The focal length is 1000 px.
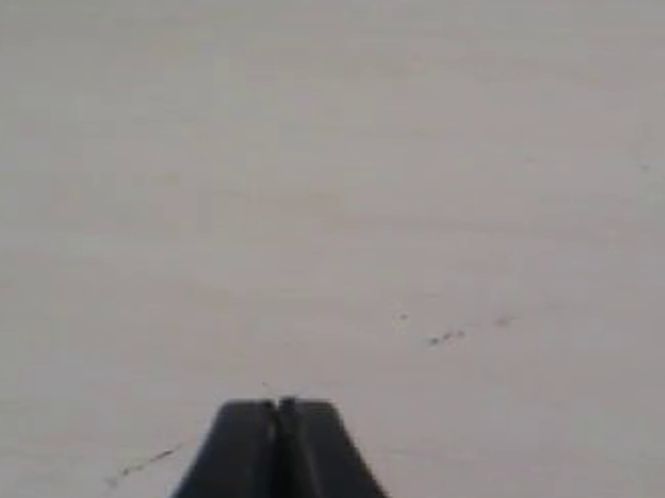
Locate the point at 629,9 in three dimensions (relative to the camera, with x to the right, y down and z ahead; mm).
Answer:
(173, -141, 595)

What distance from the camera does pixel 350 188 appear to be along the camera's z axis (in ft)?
1.494

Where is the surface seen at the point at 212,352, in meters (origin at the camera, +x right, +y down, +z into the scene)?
(-0.045, 0.039, 0.372)

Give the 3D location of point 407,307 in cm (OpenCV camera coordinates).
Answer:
(2.9, 2.3, 39.2)

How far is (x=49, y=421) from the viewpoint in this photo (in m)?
0.347

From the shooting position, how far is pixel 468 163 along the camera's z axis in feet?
1.540

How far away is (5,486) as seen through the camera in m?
0.325

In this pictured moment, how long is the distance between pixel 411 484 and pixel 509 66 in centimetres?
28.8

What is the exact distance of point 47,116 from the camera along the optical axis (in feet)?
1.664

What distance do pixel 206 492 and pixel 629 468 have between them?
0.873 feet

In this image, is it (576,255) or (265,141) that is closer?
(576,255)

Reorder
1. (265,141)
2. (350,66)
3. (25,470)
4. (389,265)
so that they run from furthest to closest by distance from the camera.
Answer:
1. (350,66)
2. (265,141)
3. (389,265)
4. (25,470)

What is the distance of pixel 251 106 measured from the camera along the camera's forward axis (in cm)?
51.3

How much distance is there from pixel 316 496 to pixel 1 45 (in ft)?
1.745

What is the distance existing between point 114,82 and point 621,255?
279mm

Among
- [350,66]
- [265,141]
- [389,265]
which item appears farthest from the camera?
[350,66]

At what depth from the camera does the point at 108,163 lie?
47.2 centimetres

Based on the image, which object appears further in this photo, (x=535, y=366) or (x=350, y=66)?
(x=350, y=66)

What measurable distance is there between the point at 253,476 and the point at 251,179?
14.55 inches

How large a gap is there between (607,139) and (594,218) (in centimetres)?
6.5

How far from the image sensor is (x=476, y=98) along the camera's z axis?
0.516 m

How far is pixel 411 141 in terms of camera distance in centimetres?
48.5

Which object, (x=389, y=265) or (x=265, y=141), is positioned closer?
(x=389, y=265)
